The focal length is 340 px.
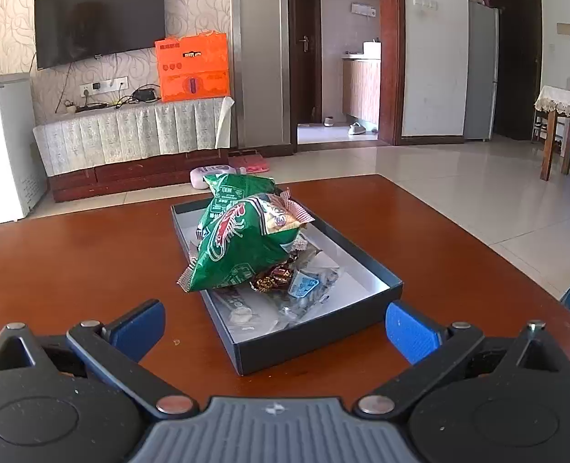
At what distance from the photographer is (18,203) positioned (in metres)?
1.534

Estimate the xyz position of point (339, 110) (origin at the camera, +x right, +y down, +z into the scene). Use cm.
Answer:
(64.4, -143.1, 385.1)

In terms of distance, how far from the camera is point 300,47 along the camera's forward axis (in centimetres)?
344.0

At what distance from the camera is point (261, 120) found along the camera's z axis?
238.2cm

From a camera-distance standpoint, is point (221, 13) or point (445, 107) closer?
point (221, 13)

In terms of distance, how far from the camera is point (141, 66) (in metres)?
1.993

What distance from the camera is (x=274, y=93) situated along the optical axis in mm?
2317

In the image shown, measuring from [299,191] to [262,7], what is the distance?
2009mm

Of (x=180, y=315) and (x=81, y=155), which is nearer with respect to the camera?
(x=180, y=315)

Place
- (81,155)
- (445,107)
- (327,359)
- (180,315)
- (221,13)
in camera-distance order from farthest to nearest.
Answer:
(445,107) > (221,13) > (81,155) > (180,315) > (327,359)

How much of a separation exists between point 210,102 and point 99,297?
169.4 cm

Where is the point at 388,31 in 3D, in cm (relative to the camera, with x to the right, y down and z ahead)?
(89.3, -168.9, 246.1)

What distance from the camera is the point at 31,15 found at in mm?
1529

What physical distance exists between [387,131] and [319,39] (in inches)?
55.93

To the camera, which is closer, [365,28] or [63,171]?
[63,171]

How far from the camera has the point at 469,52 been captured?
2661 mm

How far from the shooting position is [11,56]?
5.268 feet

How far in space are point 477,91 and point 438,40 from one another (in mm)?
759

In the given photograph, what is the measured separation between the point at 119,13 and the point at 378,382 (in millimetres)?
2416

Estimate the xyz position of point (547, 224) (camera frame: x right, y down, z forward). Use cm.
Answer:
(146.1, -3.1, 149.1)

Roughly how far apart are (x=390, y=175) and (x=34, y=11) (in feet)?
8.884

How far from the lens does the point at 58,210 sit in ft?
5.657

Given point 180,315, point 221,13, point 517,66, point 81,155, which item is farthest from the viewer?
point 517,66
